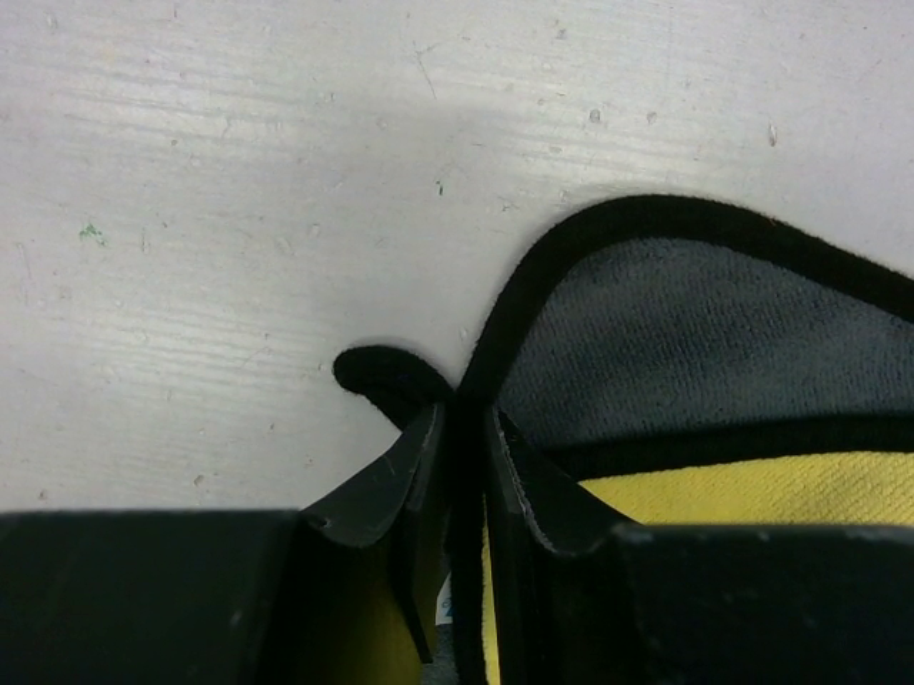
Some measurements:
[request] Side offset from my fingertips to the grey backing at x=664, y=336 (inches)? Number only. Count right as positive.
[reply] 2.1
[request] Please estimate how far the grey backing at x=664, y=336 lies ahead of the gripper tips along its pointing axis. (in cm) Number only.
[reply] 1.6
